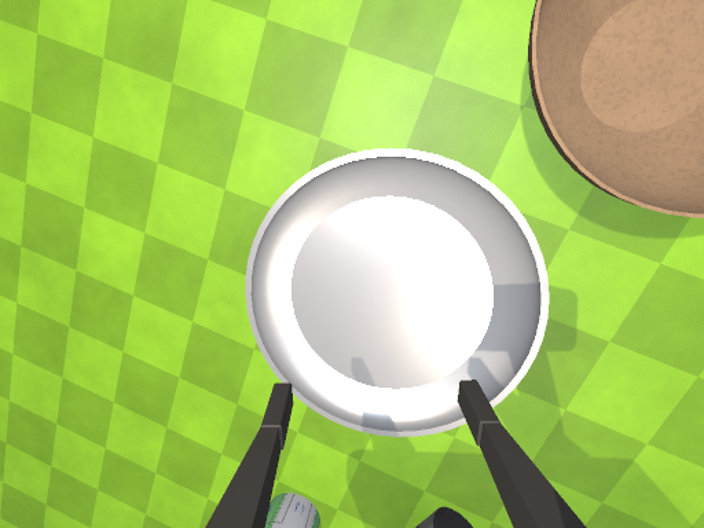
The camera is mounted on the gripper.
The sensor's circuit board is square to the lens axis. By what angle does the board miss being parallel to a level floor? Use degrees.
16
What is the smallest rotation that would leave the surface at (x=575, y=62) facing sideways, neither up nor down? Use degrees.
52
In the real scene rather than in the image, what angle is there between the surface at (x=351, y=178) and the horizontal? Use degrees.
30
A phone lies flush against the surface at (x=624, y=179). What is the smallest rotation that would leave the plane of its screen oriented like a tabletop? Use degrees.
53
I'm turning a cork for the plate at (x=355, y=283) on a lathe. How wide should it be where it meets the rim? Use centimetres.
20
